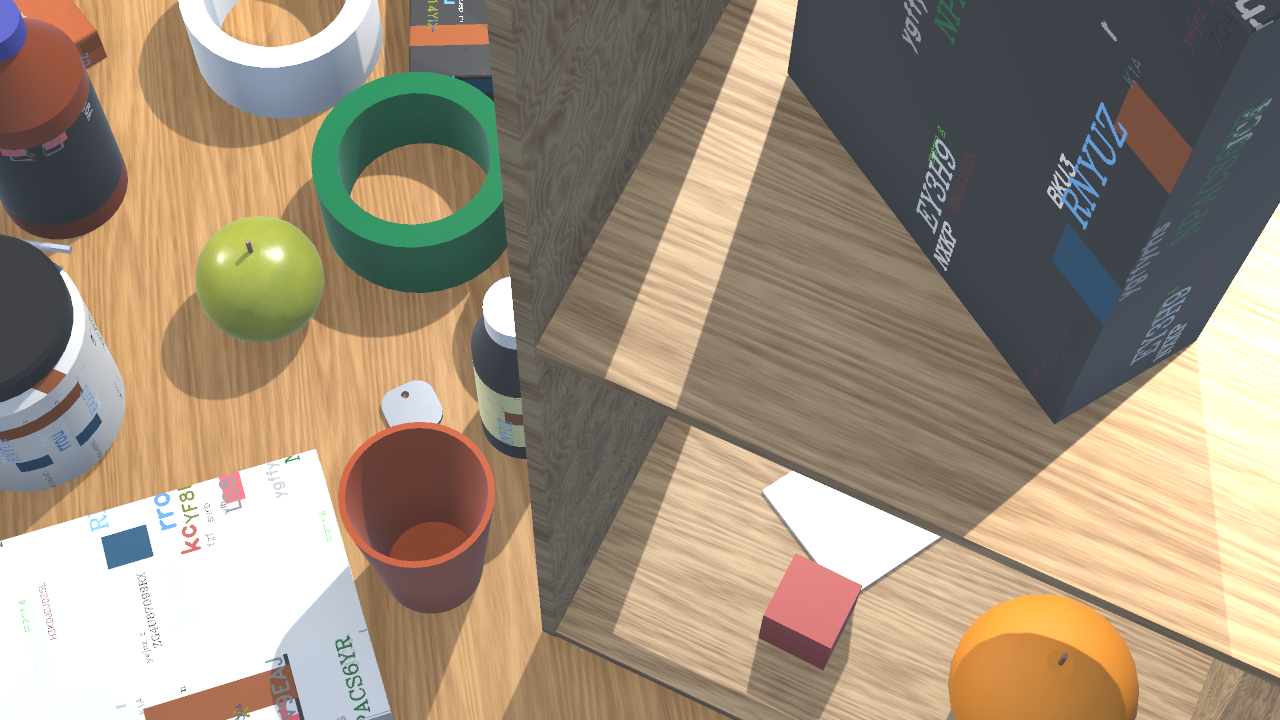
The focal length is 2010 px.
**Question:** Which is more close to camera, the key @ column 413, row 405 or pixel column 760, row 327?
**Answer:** pixel column 760, row 327

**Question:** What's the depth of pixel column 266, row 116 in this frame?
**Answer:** 1.064 m

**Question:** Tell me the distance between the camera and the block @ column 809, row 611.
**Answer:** 0.909 m

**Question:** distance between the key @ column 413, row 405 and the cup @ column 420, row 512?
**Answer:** 0.062 m

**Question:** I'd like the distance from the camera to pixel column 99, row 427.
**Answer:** 0.955 m

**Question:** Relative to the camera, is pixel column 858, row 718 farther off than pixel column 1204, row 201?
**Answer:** yes

